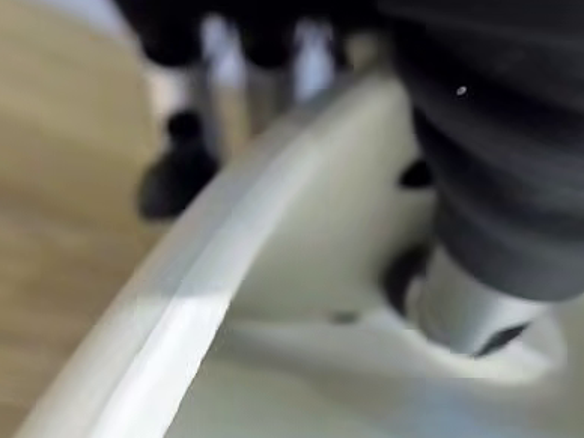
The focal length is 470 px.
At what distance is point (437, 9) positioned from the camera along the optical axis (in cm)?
6.3

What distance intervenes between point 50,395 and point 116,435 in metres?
0.011

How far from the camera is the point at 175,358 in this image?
5.8 centimetres

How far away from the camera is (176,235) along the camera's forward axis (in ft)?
0.222

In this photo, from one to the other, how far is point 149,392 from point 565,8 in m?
0.065

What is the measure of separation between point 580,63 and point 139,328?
0.063 m

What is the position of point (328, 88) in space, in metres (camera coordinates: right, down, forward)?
(0.008, -0.026, 0.094)

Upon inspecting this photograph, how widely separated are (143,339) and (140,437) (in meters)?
0.011

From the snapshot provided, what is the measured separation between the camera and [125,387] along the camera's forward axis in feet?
0.178

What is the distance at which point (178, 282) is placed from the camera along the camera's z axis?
0.204ft

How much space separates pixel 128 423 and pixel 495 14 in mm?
64

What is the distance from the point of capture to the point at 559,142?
6.1 cm

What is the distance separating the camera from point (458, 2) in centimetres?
6.0

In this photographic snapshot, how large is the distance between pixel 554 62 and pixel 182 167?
98 mm

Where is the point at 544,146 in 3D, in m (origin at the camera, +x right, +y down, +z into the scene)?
(0.034, -0.010, 0.062)

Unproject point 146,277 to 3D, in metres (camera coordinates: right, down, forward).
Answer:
(-0.019, 0.008, 0.064)

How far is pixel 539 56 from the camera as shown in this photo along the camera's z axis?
58 mm

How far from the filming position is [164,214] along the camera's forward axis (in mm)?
133
